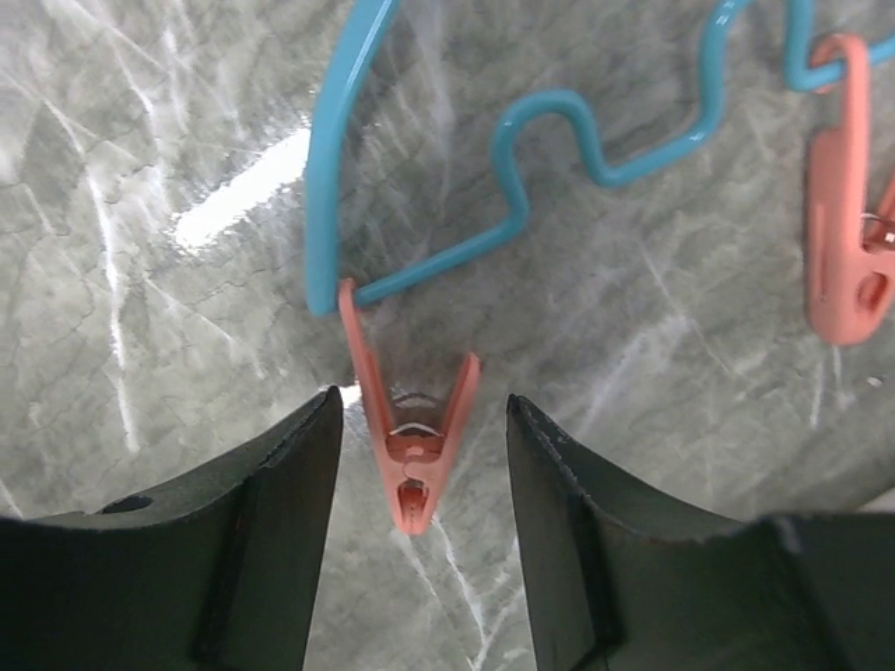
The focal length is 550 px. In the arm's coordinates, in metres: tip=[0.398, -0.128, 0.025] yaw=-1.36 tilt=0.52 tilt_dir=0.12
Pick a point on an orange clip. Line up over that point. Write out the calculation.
Orange clip: pixel (849, 259)
Going straight down, the gripper lands at: (423, 383)
Offset right in the image ≈ 0.108 m
Offset up in the image ≈ 0.041 m
Image right, in the arm's axes = (cos(yaw), sin(yaw)) = (cos(-1.36), sin(-1.36)) = (0.209, -0.978)
Image up, in the arm's axes = (-sin(yaw), cos(yaw)) = (0.978, 0.209)
Move = offset right * image right + offset up * image up = 0.108 * (0.209, -0.978) + 0.041 * (0.978, 0.209) = (0.063, -0.097) m
New position = tip + move = (0.398, -0.128) + (0.063, -0.097) = (0.461, -0.225) m
Length of the move = sqrt(0.063^2 + (-0.097)^2) = 0.116 m
Lined up before the move (within 0.02 m)? 0.116 >= 0.02, so no
